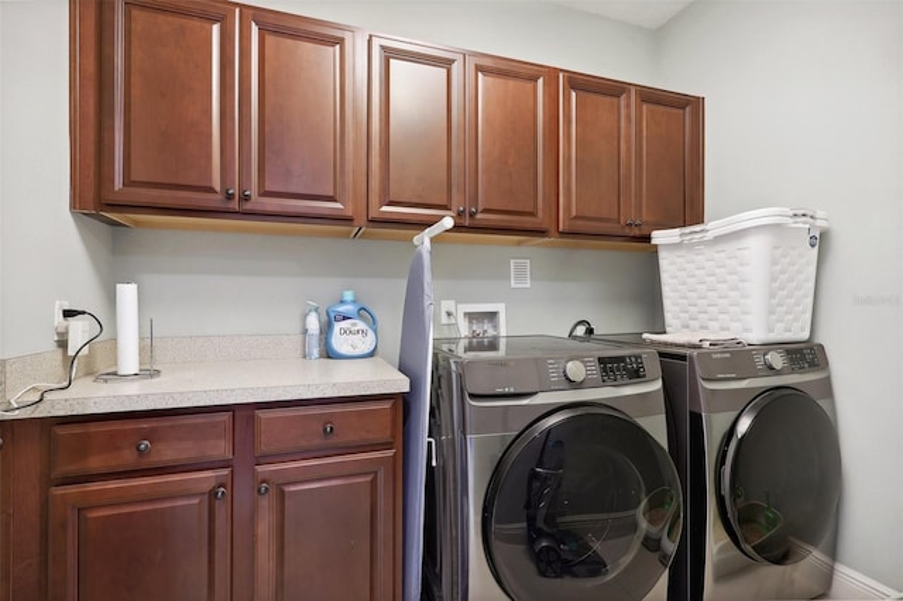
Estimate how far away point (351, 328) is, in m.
1.911
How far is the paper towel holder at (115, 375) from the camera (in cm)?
142.7
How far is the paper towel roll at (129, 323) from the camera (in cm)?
140.5
